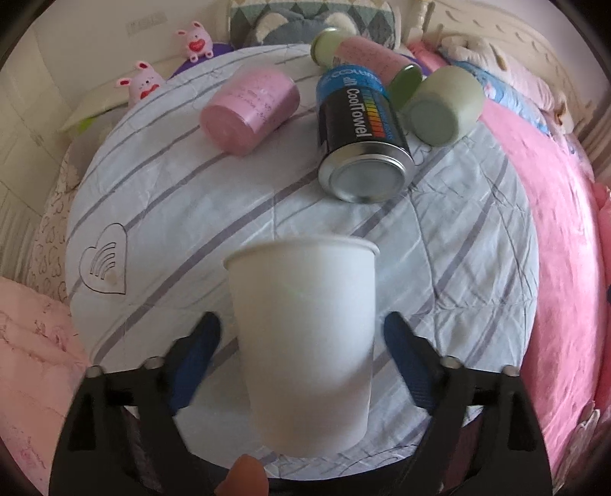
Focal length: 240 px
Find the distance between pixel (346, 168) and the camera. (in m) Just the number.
0.132
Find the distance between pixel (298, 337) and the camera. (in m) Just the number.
0.078
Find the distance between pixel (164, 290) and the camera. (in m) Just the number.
0.138
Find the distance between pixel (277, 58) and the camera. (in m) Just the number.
0.267
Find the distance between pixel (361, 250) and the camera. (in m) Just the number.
0.089
